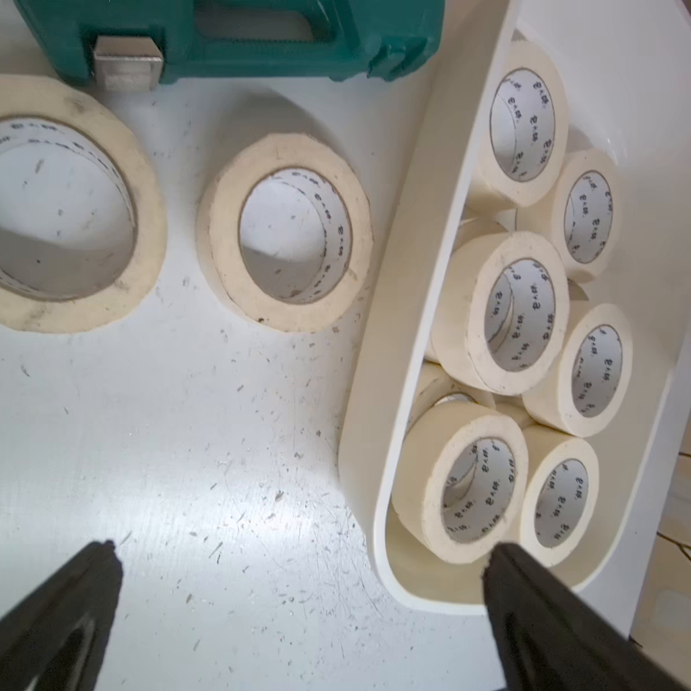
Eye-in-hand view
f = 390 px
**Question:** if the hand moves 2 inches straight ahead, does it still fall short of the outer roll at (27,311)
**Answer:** yes

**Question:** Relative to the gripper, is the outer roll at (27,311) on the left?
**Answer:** yes

